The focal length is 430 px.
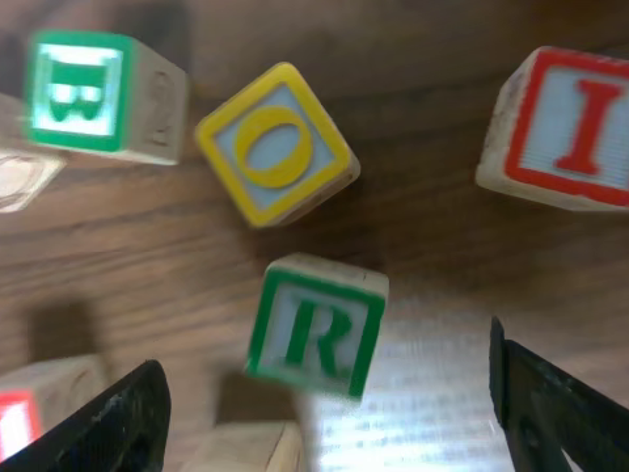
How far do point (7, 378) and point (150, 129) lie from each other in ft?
0.307

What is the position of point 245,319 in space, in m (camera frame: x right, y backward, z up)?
(-0.022, -0.139, -0.027)

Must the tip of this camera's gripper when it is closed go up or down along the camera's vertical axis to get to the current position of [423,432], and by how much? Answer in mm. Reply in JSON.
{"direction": "down", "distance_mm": 26}

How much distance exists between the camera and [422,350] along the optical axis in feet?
0.425

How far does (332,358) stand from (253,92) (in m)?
0.068

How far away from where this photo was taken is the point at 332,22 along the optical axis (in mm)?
131

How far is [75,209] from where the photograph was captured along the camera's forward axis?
149mm

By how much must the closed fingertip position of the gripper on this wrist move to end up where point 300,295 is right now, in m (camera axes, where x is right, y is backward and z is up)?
(-0.004, -0.009, 0.020)

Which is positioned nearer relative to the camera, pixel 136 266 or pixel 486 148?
pixel 486 148

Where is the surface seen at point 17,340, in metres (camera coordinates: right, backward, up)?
(-0.109, -0.155, -0.038)

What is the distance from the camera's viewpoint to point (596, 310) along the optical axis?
0.396 ft

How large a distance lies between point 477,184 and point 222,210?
3.15 inches

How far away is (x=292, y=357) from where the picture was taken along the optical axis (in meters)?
0.105

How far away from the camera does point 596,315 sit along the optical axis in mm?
121

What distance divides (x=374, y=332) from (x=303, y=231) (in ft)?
0.147

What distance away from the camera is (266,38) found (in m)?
0.135

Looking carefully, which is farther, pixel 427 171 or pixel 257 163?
pixel 427 171

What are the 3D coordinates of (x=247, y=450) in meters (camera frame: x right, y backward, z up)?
(-0.019, -0.122, -0.062)

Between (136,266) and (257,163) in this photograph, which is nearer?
(257,163)

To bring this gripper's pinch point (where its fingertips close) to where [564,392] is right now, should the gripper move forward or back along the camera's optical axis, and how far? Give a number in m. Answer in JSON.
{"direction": "back", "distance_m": 0.026}

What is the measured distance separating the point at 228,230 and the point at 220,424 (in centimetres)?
6.5

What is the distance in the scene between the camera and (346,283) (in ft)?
0.343

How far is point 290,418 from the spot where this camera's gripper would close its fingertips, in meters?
0.050

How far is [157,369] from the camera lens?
0.094 meters

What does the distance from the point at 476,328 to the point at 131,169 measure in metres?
0.123
